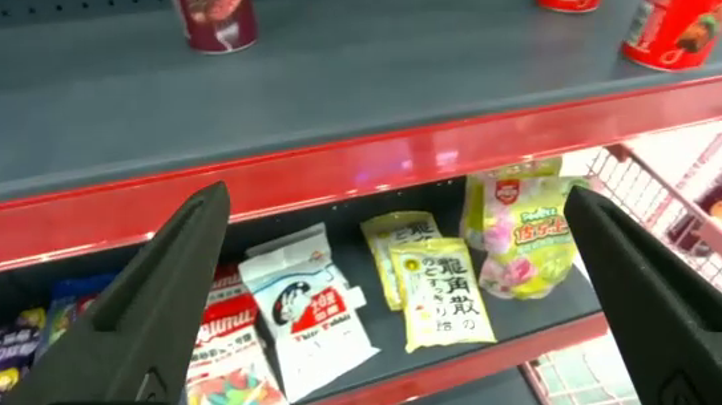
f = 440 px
(1) Camera-to-pixel (688, 310) range in inches?
Solution: roughly 3.3 in
(2) Camera-to-pixel (718, 384) range in inches?
Solution: roughly 2.8 in
(3) Camera-to-pixel (185, 17) range in inches?
Solution: roughly 15.3 in
(4) Camera-to-pixel (435, 45) range in inches?
Solution: roughly 15.8 in
(5) Camera-to-pixel (7, 339) range in inches?
Solution: roughly 24.4 in
